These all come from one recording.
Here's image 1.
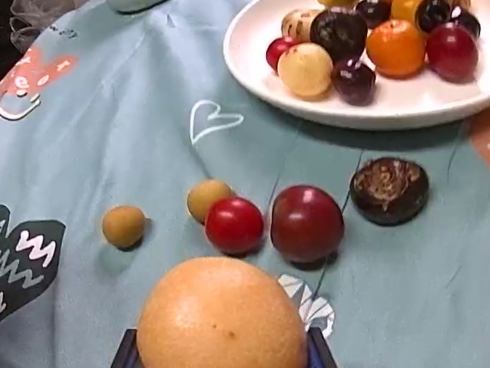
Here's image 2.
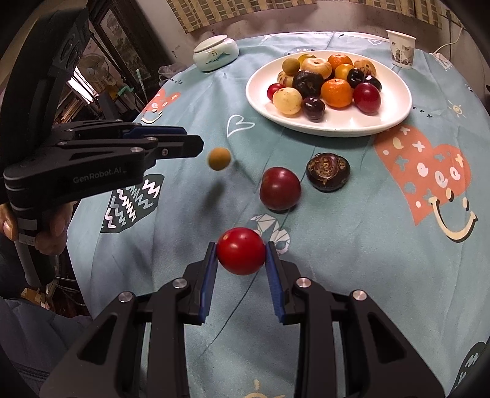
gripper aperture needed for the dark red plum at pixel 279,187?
3.7 cm
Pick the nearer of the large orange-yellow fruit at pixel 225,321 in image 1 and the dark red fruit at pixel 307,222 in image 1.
the large orange-yellow fruit
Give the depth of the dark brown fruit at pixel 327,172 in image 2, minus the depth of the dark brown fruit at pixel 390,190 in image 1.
-5.4 cm
